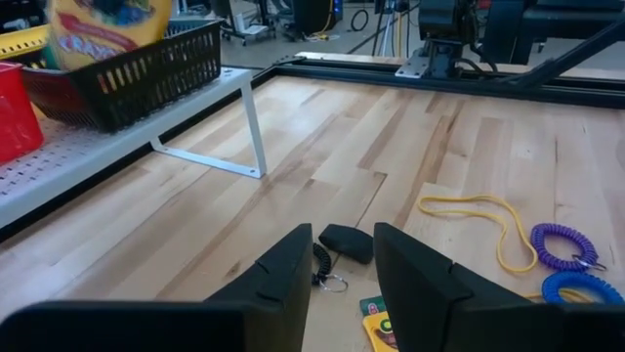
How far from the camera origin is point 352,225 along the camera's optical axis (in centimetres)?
32.5

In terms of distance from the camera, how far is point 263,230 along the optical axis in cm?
33.2

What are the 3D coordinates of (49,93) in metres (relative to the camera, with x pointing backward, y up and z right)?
(-0.221, 0.060, -0.188)

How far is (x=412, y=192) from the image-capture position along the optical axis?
1.175ft

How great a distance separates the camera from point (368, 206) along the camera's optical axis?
345mm

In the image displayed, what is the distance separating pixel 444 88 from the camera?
22.34 inches

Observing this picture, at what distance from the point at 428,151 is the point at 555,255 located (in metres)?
0.192

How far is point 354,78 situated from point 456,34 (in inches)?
7.88

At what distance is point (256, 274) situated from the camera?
0.224ft

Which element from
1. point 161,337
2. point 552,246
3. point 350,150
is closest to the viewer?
point 161,337

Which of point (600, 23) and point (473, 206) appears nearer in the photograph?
point (473, 206)

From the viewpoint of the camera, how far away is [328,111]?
0.551 meters

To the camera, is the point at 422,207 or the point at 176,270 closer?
the point at 176,270

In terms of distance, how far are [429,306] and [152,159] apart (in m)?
0.489

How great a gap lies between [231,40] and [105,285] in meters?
5.223

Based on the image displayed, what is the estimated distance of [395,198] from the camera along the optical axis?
0.352 m

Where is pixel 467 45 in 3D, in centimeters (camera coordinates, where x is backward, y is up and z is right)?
(-56.8, 24.2, 27.5)

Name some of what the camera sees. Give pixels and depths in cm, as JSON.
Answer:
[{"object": "tiny black block", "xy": [348, 242], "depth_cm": 29.5}]
